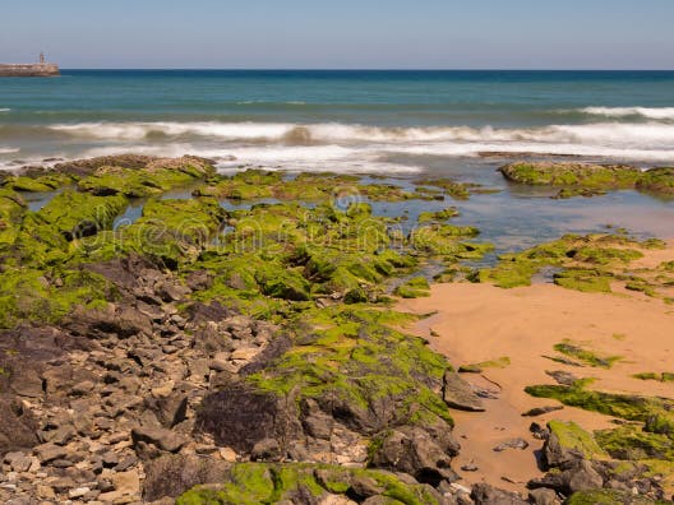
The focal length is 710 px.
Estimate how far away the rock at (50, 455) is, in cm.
625.0
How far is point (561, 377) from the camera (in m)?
8.461
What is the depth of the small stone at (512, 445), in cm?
692.6
